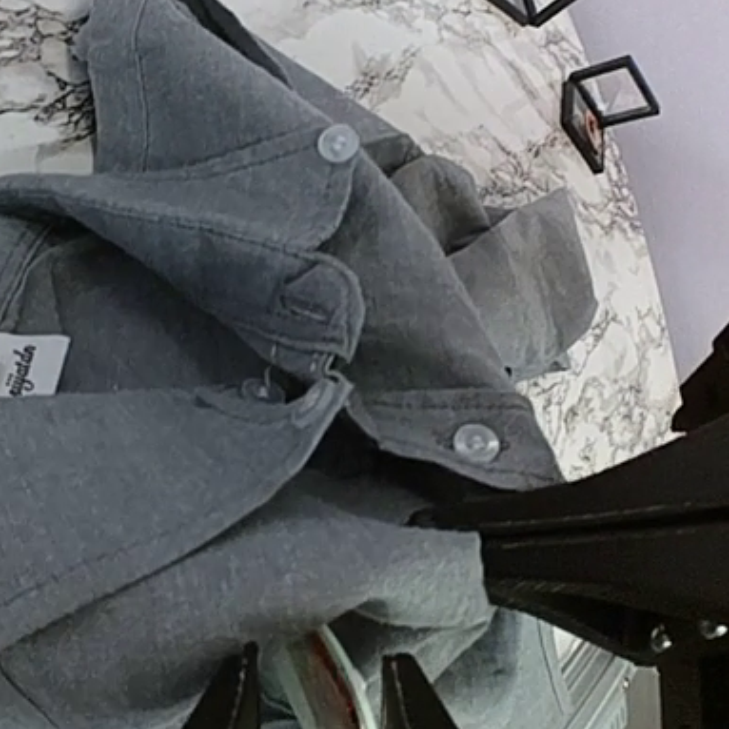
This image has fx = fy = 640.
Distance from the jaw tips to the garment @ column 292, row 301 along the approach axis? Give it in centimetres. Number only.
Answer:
8
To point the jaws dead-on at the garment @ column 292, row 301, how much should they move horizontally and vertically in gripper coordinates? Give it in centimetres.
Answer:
left by 1 / up by 3
